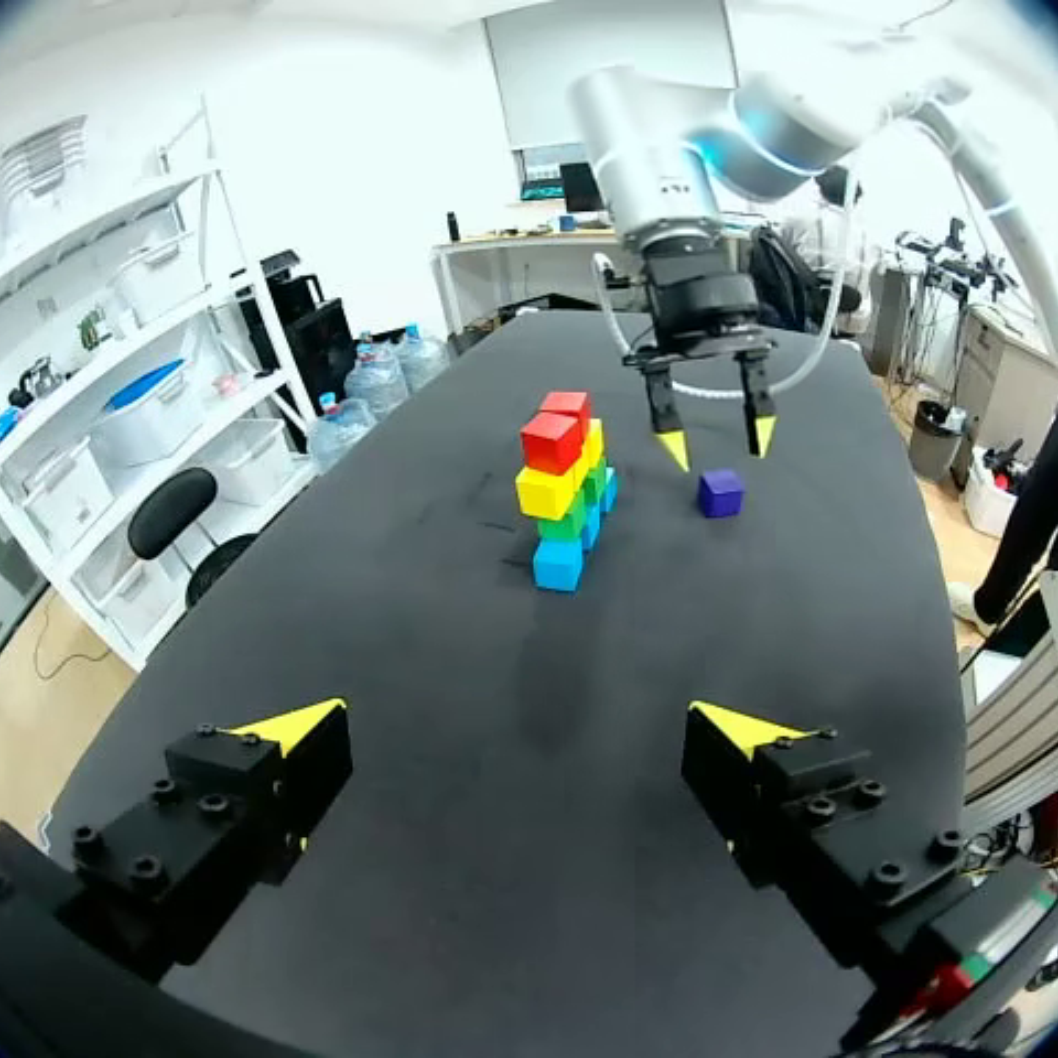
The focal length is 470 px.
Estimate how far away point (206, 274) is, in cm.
141.8
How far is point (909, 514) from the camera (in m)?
0.342
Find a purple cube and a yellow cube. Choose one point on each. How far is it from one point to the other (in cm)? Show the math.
Purple cube: at (721, 490), depth ≈ 36.8 cm
Yellow cube: at (545, 494), depth ≈ 31.4 cm
Gap across the image ≈ 15.6 cm
Depth gap = 36.8 − 31.4 = 5.4 cm
Distance = √(gap across the image² + depth gap²) = √(15.6² + 5.4²) = 16.5 cm
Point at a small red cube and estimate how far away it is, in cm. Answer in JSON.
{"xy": [560, 402], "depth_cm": 33.0}
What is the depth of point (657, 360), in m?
0.342
